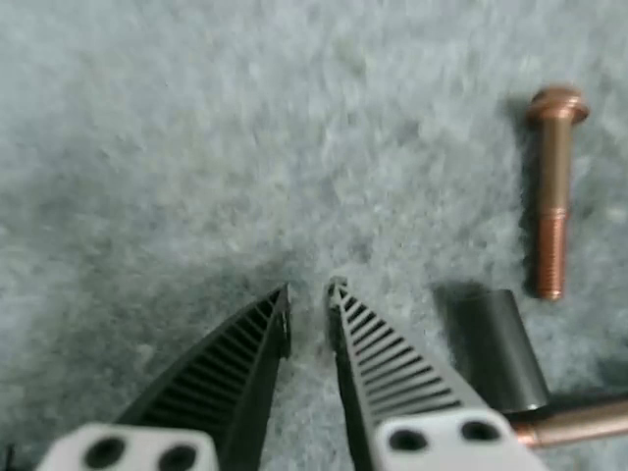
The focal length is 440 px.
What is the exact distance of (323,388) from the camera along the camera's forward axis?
143 mm

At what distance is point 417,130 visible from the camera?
0.167 m

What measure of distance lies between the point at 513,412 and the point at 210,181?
0.130 m

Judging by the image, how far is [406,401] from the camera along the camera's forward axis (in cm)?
8.3

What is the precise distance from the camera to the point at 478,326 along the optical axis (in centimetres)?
13.2

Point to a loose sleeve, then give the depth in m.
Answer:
(496,348), 0.128 m

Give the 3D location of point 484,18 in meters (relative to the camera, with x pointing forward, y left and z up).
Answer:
(0.179, -0.068, 0.088)

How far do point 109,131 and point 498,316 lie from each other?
166 mm

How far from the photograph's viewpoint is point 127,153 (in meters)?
0.182

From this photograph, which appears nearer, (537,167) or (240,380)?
(240,380)

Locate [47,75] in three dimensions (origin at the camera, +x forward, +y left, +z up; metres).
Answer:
(0.202, 0.122, 0.074)

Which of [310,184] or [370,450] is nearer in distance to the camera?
[370,450]

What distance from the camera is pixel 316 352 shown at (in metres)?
0.147

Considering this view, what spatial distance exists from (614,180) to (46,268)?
208 millimetres

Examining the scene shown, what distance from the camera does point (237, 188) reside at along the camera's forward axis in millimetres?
170

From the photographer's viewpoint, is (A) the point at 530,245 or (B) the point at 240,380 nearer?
(B) the point at 240,380

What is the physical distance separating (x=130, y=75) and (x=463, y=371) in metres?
0.179

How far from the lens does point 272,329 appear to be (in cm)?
11.6
